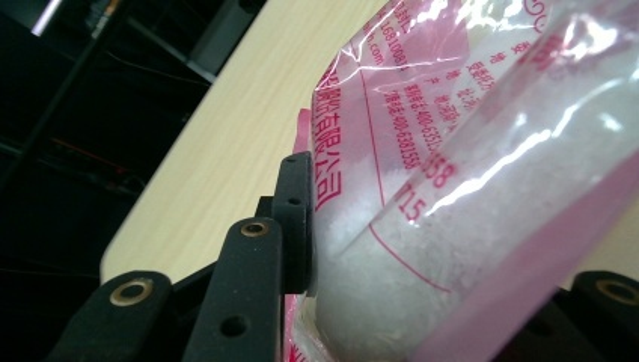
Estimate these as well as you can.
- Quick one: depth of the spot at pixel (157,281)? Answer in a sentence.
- I'd say 2.4 inches.
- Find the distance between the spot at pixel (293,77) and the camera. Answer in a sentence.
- The camera is 13.4 inches from the spot at pixel (293,77).
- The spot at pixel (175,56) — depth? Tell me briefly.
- About 58.3 inches.
